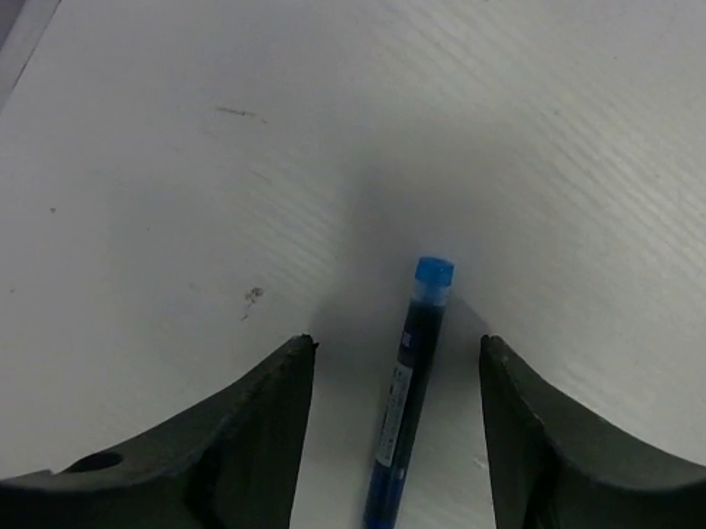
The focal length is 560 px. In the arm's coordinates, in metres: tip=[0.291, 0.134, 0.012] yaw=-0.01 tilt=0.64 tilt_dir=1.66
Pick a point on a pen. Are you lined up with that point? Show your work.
Pen: pixel (402, 419)
Going straight down, the gripper lands at: (404, 344)
Offset right in the image ≈ 0.000 m
Offset up in the image ≈ -0.021 m
Image right, in the arm's axes = (cos(yaw), sin(yaw)) = (cos(-0.01), sin(-0.01)) = (1.000, -0.010)
Image up, in the arm's axes = (-sin(yaw), cos(yaw)) = (0.010, 1.000)
Move = offset right × image right + offset up × image up = 0.000 × (1.000, -0.010) + (-0.021) × (0.010, 1.000) = (0.000, -0.021) m
Target = tip + move = (0.291, 0.134) + (0.000, -0.021) = (0.291, 0.113) m
Length of the move = √(0.000² + (-0.021)²) = 0.021 m
Lined up (within 0.02 m)? 0.021 ≥ 0.02, so no
